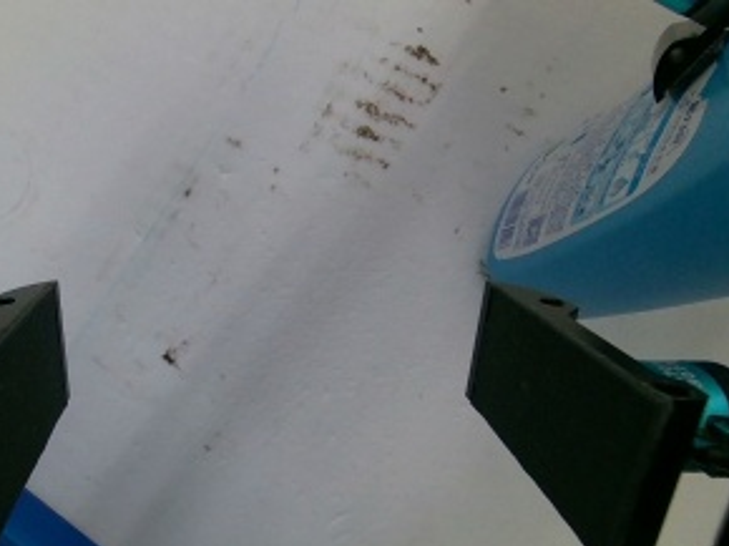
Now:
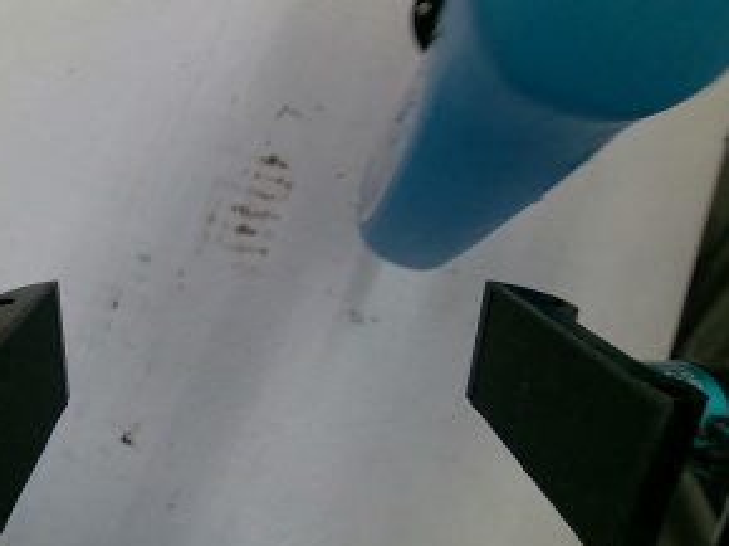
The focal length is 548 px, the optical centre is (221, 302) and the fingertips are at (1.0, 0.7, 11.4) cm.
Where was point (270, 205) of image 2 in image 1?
[405, 108]
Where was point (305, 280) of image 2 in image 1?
[430, 210]
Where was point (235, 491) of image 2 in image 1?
[287, 447]
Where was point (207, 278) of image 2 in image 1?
[307, 183]
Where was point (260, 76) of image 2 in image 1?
out of view
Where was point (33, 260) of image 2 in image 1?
[95, 119]
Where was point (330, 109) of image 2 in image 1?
[509, 2]
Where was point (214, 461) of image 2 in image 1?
[270, 406]
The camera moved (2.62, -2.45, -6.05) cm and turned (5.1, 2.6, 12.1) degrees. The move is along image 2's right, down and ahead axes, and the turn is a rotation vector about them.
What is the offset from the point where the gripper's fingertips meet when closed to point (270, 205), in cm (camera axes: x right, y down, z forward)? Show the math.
In image 1: (405, 108)
Lens distortion: small
Without the rotation = (405, 108) rotated by (-5.1, -2.6, -12.1) degrees = (335, 133)
Shift in y = 133 - 205 = -72 px
Pixels from centre = 133 - 302 = -169 px
Depth = (focal length * move down - pixels from centre * move ahead) / shift = (548 * (-2.45) - (-169) * (-6.05)) / (-72) = (-1342.6 - 1022.45) / (-72) = -2365.05 / (-72) = 32.8 cm
Right of the camera = (x - centre x) * depth / focal length = (270 - 221) * 32.8 / 548 = 2.9 cm
Down from the camera = (y - centre y) * depth / focal length = (205 - 302) * 32.8 / 548 = -5.8 cm
Offset = (right, down, depth) - fingertips = (2.9, -5.8, 32.8) - (1.0, 0.7, 11.4) = (1.9, -6.5, 21.4) cm
If I closed now, would that point be between the fingertips? no
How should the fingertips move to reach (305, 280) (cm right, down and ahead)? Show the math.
In image 1: (430, 210)
Lens distortion: small
Without the rotation = (430, 210) rotated by (-5.1, -2.6, -12.1) degrees = (381, 222)
Shift in x = 381 - 305 = 76 px
Pixels from centre = 381 - 221 = 160 px
Depth = (focal length * move right - pixels from centre * move ahead) / shift = (548 * 2.62 - 160 * (-6.05)) / 76 = (1435.76 - (-968)) / 76 = 2403.76 / 76 = 31.6 cm
Right of the camera = (x - centre x) * depth / focal length = (305 - 221) * 31.6 / 548 = 4.8 cm
Down from the camera = (y - centre y) * depth / focal length = (280 - 302) * 31.6 / 548 = -1.3 cm
Offset = (right, down, depth) - fingertips = (4.8, -1.3, 31.6) - (1.0, 0.7, 11.4) = (3.8, -2.0, 20.2) cm
If I closed now, would that point be between the fingertips? no
